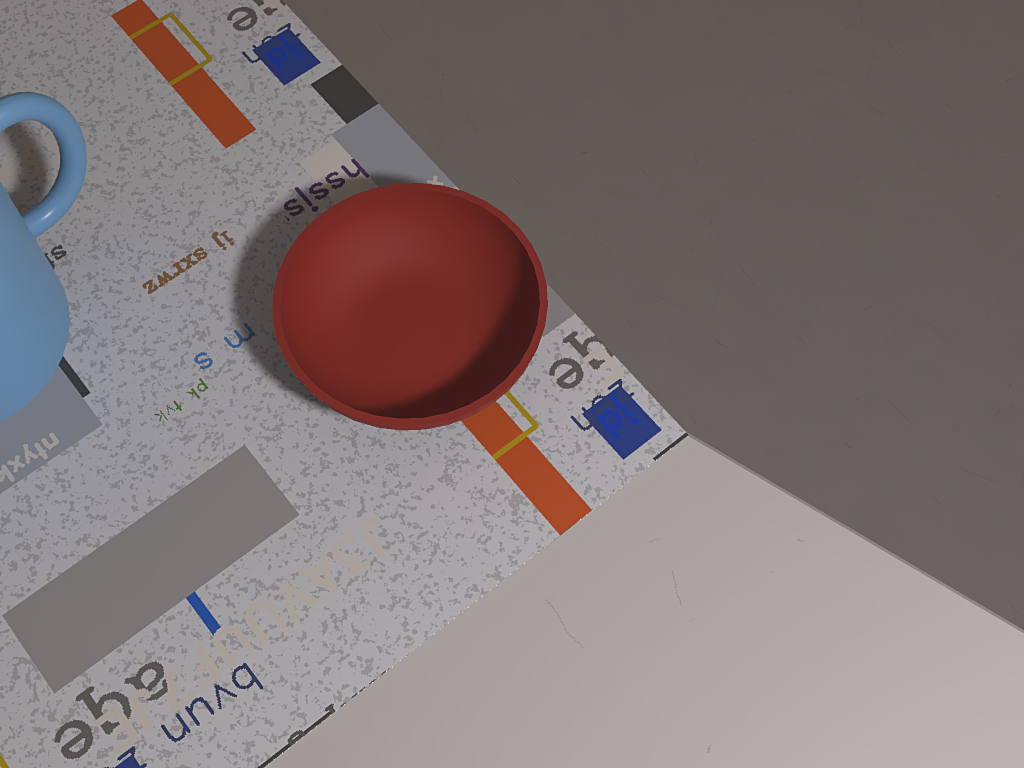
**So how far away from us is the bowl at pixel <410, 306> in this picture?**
53.7 centimeters.

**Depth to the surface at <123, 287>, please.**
54.4 centimeters.

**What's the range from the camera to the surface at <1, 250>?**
46.5 centimeters.

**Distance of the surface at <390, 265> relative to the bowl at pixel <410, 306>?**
1.9 centimeters.

